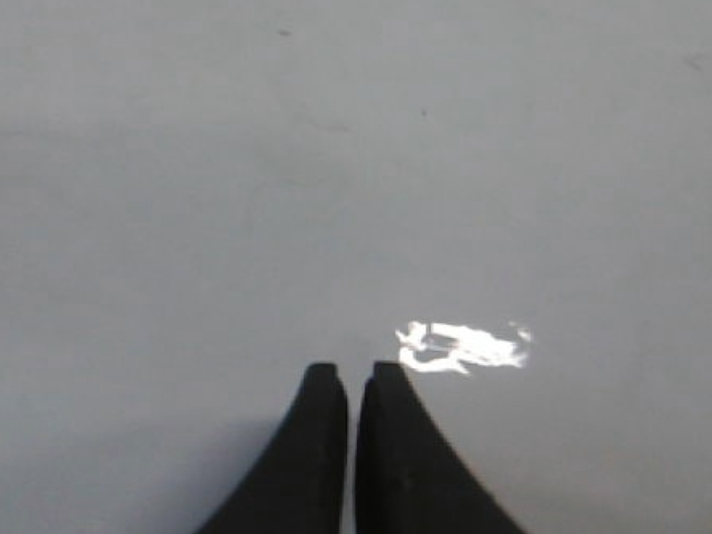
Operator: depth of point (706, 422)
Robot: 159 millimeters
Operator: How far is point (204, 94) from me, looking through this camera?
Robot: 158 millimeters
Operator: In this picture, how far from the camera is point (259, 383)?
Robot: 156 millimeters
